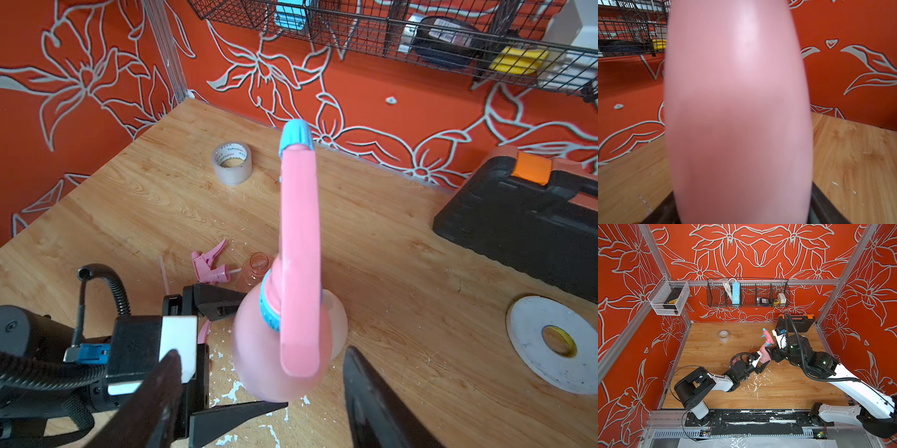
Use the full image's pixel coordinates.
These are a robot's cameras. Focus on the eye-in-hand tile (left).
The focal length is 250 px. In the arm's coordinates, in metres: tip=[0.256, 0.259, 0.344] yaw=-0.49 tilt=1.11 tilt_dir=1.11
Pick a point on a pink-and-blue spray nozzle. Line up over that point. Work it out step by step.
Pink-and-blue spray nozzle: at (299, 240)
Where the gripper would land: (278, 406)
Error right in the picture: about 0.013 m
Error up in the picture: about 0.032 m
Picture right, in the arm's axes = (cos(yaw), sin(yaw)) = (cos(-0.49), sin(-0.49)) = (0.882, -0.471)
Picture up, in the arm's axes = (-sin(yaw), cos(yaw)) = (0.471, 0.882)
Move = error right * picture right + error up * picture up = 0.013 * (0.882, -0.471) + 0.032 * (0.471, 0.882) = (0.027, 0.022) m
Target = tip + move = (0.256, 0.259) + (0.027, 0.022) = (0.283, 0.281) m
Distance to move = sqrt(0.027^2 + 0.022^2) = 0.035 m
Lined up to begin with (within 0.02 m)? 0.035 >= 0.02, so no
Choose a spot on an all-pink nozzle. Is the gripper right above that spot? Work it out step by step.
All-pink nozzle: at (209, 265)
Where the gripper would land: (278, 406)
Error right in the picture: about -0.123 m
Error up in the picture: about 0.202 m
Picture right, in the arm's axes = (cos(yaw), sin(yaw)) = (cos(-0.49), sin(-0.49)) = (0.882, -0.471)
Picture up, in the arm's axes = (-sin(yaw), cos(yaw)) = (0.471, 0.882)
Move = error right * picture right + error up * picture up = -0.123 * (0.882, -0.471) + 0.202 * (0.471, 0.882) = (-0.013, 0.236) m
Target = tip + move = (0.256, 0.259) + (-0.013, 0.236) = (0.243, 0.495) m
Distance to move = sqrt((-0.013)^2 + 0.236^2) = 0.236 m
Lined up (within 0.02 m)? 0.236 >= 0.02, so no
